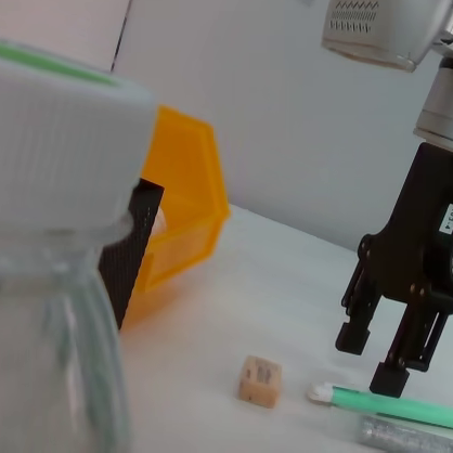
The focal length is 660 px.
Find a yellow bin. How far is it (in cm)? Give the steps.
Position in the image: (183, 165)
Endpoints: (180, 271), (190, 117)
Apparent size = √((190 - 180)² + (271 - 117)²) = 154 px
True size ≈ 11.8 cm
Distance = focal length · true size / apparent size = 660 · 11.8 / 154 = 50.6 cm
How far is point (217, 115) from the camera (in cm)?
80.8
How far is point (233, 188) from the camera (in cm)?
81.9
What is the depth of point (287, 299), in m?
0.548
